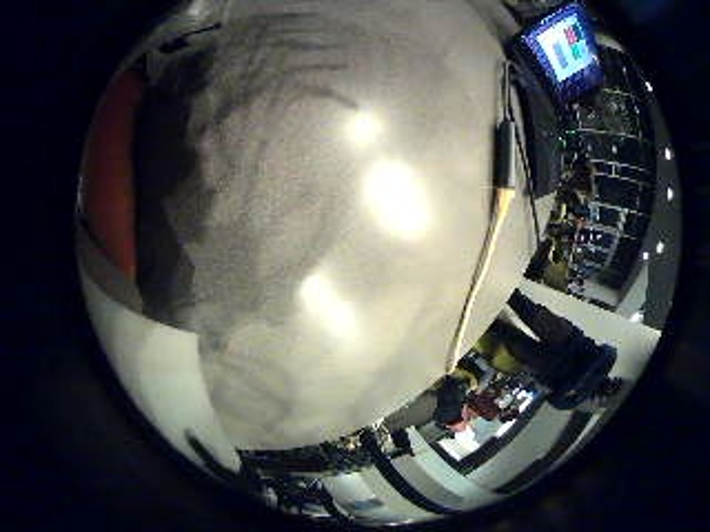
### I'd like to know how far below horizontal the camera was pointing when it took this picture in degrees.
About 60°

